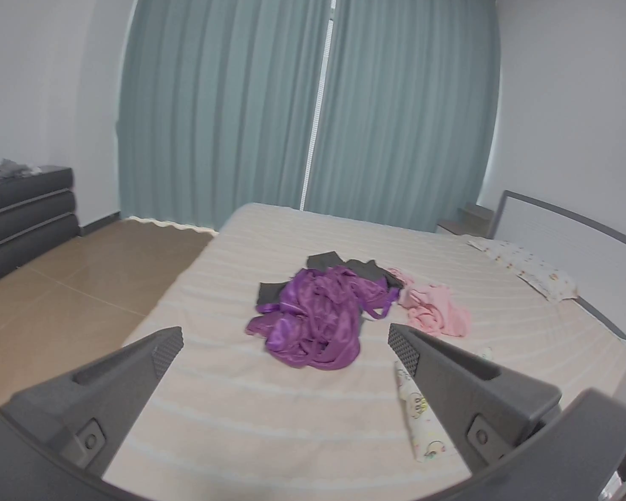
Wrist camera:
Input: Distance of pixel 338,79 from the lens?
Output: The range from the camera to pixel 338,79 is 134 cm.
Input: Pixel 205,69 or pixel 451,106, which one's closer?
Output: Measured from the camera, the closer of pixel 451,106 and pixel 205,69 is pixel 205,69.
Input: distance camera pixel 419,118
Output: Seen from the camera, pixel 419,118 lies at a depth of 152 cm.
